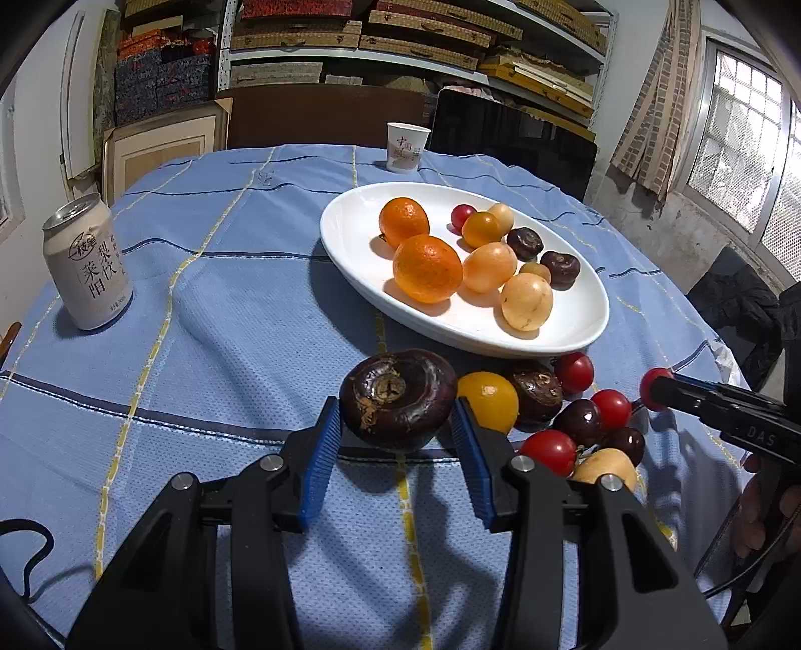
width check, the pale yellow round fruit seen at x=490, y=265 vs 1.7 centimetres: is it wider

yes

how far is the dark fruit seen at x=396, y=398 from the white oval plate seen at x=468, y=321 in real life
Report lengths in cm. Roughly is fine. Just the number.

11

how wide the dark fruit seen at x=396, y=398 is? Report lengths in cm. Roughly is fine. Just the number.

4

